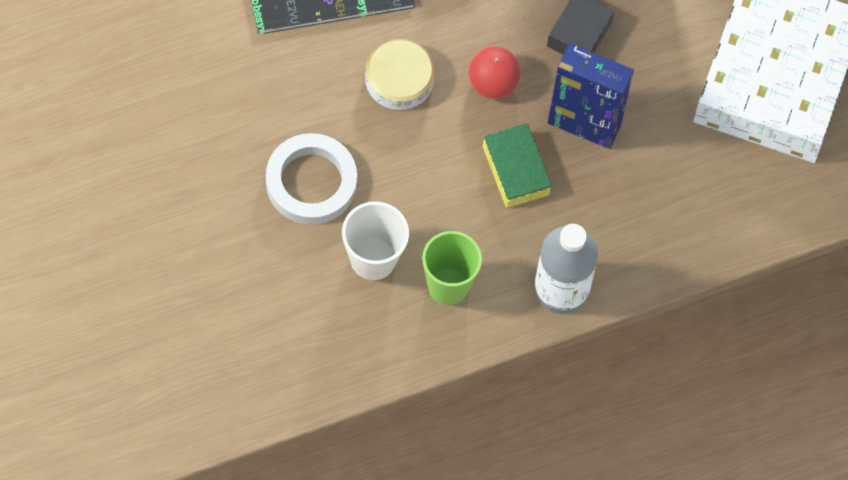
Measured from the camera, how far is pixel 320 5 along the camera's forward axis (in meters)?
4.64

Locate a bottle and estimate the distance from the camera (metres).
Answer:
(566, 269), 4.395 metres

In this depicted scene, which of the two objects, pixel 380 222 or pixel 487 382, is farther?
pixel 487 382

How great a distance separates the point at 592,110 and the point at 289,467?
0.86 meters

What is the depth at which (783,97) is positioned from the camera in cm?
456.7

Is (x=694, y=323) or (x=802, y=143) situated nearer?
(x=802, y=143)

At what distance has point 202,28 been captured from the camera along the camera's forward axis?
463.4 centimetres

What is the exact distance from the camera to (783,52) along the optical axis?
180.71 inches

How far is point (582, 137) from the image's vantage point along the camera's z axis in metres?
4.60

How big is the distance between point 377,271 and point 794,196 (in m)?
0.53

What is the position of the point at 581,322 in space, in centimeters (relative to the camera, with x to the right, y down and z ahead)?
(19.1, 10.0, 450.9)

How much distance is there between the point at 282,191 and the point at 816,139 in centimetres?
65.7

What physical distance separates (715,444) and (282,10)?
0.97m

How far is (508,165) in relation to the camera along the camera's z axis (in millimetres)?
4548

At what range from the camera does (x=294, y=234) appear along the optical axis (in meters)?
4.54

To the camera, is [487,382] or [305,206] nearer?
[305,206]

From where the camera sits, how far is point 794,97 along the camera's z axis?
4.57 metres

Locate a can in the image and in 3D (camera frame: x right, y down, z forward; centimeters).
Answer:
[399, 74], at (-3.0, -20.4, 458.4)

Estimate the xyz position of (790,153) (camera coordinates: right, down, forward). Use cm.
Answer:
(45.4, -10.7, 460.0)
